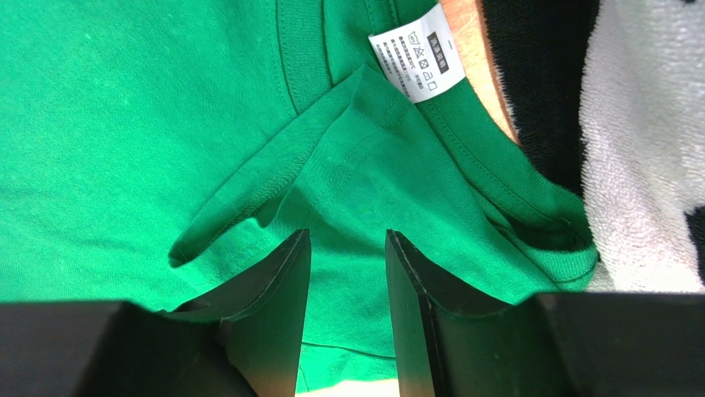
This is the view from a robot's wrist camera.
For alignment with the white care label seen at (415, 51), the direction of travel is right.
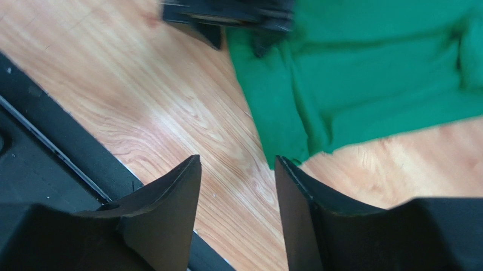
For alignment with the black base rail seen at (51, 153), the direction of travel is left.
